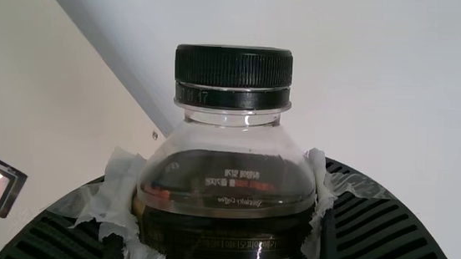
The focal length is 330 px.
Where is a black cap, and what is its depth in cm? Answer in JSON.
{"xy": [217, 77], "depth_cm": 9.3}
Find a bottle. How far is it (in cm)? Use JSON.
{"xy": [225, 200], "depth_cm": 9.1}
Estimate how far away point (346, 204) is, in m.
0.098
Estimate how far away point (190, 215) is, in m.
0.090
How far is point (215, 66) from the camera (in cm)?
9.3
